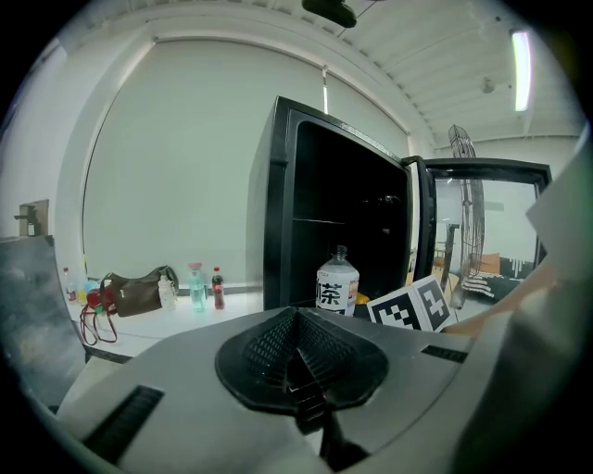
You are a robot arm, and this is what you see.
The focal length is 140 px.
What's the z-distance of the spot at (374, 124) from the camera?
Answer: Close to 129.3 cm.
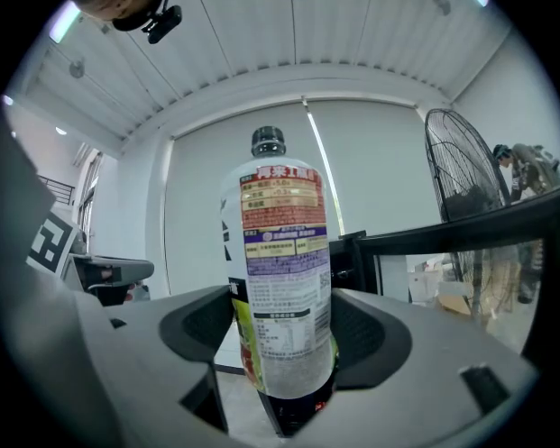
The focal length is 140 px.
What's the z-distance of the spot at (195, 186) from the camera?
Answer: Close to 128.1 cm.
